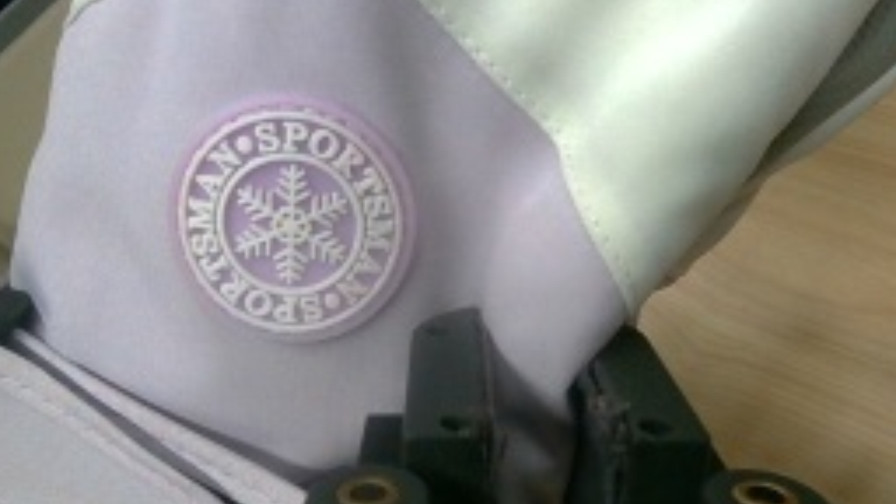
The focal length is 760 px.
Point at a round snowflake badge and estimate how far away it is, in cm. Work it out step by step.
Location: (295, 222)
Endpoints: (208, 138), (369, 299)
Span in pixels = √((369 - 208)² + (299 - 138)²) = 228 px
Actual span ≈ 2.8 cm
Distance = focal length · actual span / span in pixels = 760 · 2.8 / 228 = 9.3 cm
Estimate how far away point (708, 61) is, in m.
0.083
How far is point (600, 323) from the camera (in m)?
0.094
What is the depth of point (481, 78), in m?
0.091
